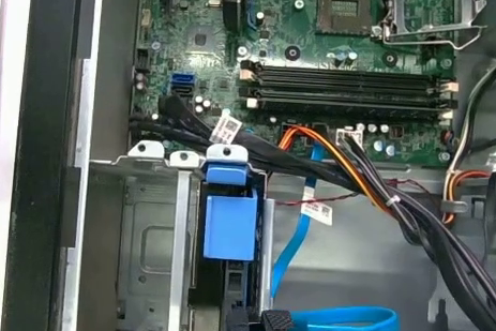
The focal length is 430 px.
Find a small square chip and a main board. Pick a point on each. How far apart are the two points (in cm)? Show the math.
Small square chip: pixel (344, 4), depth ≈ 32.7 cm
Main board: pixel (280, 53), depth ≈ 32.6 cm
Offset across the image ≈ 6.3 cm
Depth offset = 32.7 − 32.6 = 0.1 cm
Distance = √(offset across the image² + depth offset²) = √(6.3² + 0.1²) = 6.3 cm
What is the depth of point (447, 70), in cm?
32.3
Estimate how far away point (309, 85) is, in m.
0.315
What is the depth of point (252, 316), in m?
0.157
